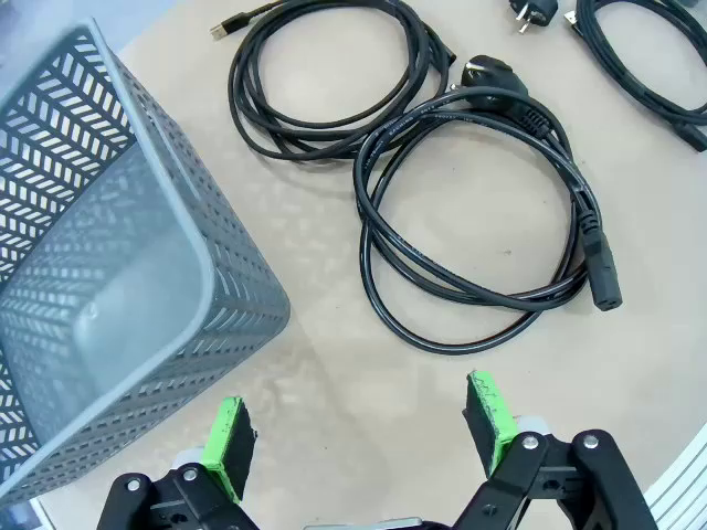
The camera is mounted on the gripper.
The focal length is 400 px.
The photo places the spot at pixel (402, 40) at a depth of 0.271 m.
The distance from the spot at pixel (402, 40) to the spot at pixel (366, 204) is 0.149 m.
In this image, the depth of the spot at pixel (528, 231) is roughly 0.236 m.
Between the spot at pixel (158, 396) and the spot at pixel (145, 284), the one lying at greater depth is the spot at pixel (145, 284).
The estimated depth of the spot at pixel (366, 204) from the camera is 0.227 m.
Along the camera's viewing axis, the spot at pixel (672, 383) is 0.205 m out.
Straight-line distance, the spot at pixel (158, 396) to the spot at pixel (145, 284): 0.116 m.
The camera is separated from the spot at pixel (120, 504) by 0.074 m.
